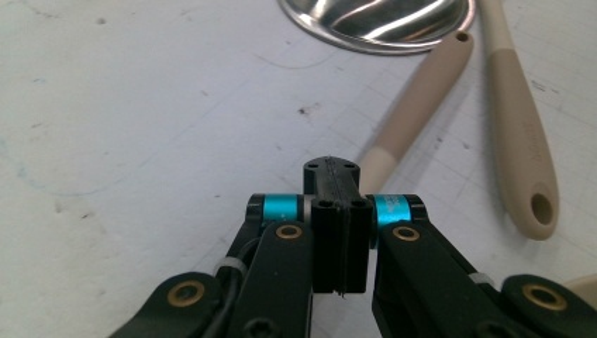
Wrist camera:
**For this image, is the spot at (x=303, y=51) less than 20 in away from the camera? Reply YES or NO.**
YES.

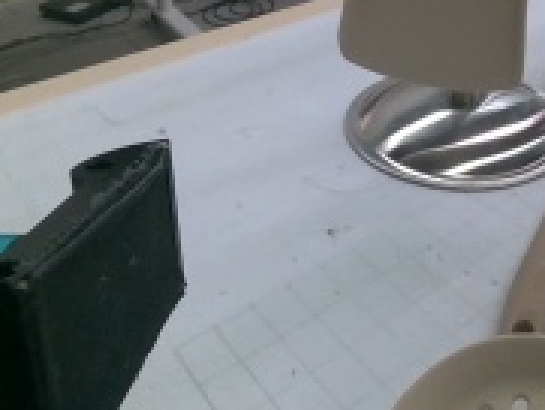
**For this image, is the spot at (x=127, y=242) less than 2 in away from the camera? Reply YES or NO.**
NO.

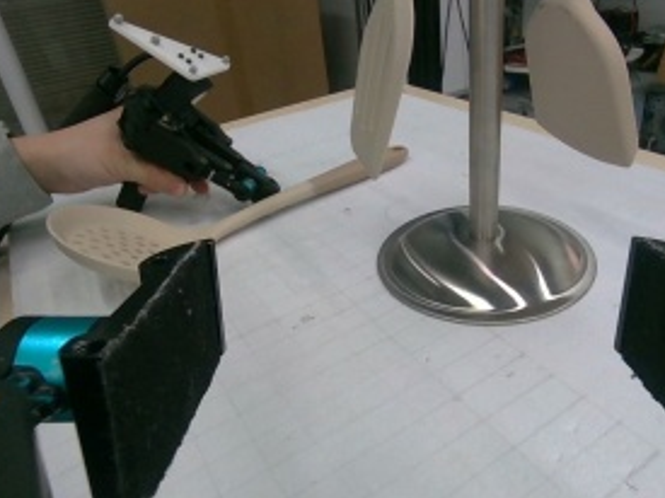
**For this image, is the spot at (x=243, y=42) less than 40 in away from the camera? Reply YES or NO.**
NO.

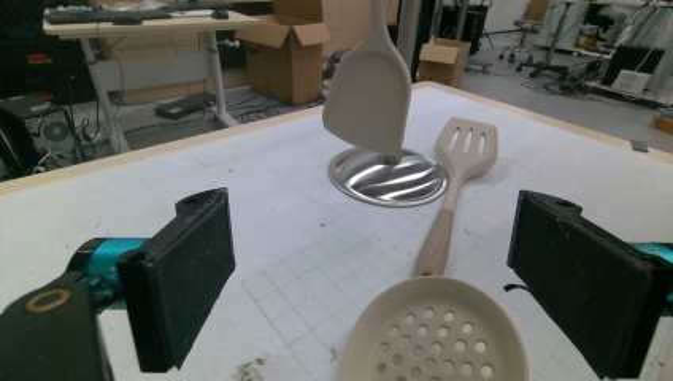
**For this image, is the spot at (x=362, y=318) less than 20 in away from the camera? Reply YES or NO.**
YES.

